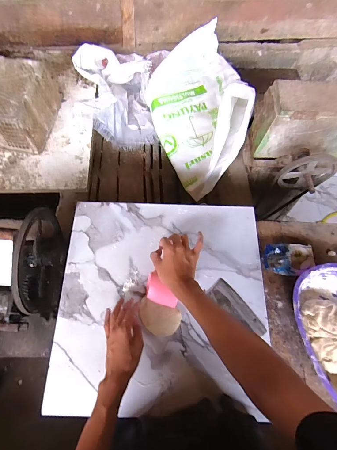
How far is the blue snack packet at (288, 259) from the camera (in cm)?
66.7
